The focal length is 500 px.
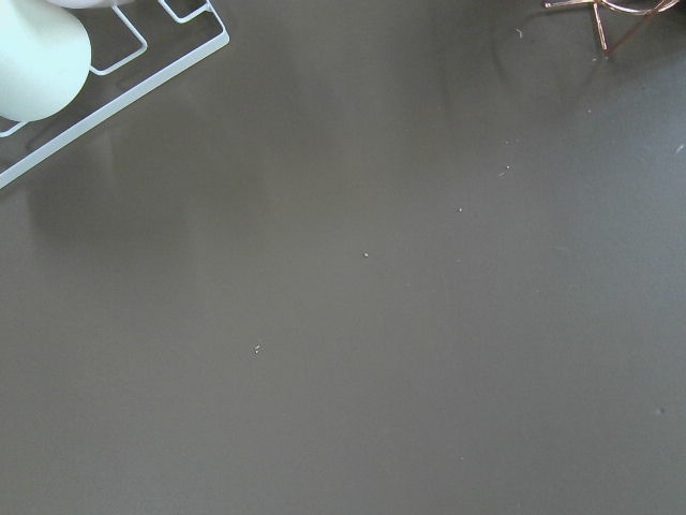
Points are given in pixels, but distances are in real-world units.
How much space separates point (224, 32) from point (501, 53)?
0.215m

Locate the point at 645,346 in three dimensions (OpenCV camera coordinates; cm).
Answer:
(22.4, 6.3, 36.9)

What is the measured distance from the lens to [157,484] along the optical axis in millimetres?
365

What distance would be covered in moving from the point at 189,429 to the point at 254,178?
0.193 metres

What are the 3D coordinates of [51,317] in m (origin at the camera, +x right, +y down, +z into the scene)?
(-0.219, 0.043, 0.375)

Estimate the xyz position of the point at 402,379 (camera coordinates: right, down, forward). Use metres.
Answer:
(0.043, 0.087, 0.367)

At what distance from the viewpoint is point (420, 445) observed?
0.364 meters

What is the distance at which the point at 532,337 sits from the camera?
1.210 ft

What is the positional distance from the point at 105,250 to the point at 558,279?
34.2 cm

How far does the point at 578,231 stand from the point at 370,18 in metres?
0.229

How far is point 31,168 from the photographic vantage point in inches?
15.08

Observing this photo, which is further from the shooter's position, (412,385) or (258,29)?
(258,29)

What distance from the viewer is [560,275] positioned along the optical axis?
0.373 meters

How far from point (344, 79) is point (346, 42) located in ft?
0.099

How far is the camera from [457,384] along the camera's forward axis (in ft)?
1.202

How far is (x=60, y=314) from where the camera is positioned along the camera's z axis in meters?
0.375

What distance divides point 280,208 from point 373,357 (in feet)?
0.433

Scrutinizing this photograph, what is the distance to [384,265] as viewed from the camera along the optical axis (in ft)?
1.226

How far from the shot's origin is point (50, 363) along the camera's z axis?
37.2 centimetres
